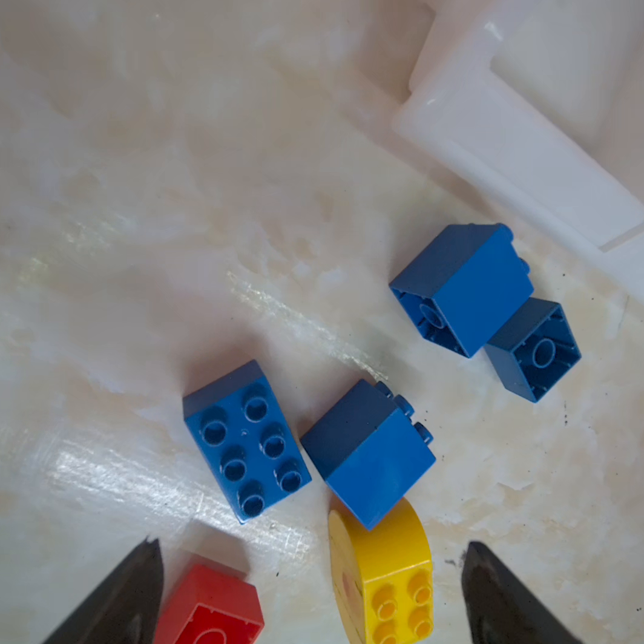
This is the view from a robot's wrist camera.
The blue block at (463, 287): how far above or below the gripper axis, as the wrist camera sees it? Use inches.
up by 1.3 in

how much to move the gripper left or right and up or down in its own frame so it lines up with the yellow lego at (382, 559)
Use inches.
right by 1.1 in, down by 2.4 in

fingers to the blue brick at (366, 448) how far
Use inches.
2.4 in

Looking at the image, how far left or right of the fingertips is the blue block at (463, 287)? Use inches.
right by 2.2 in

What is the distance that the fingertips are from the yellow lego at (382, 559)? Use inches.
3.1 in

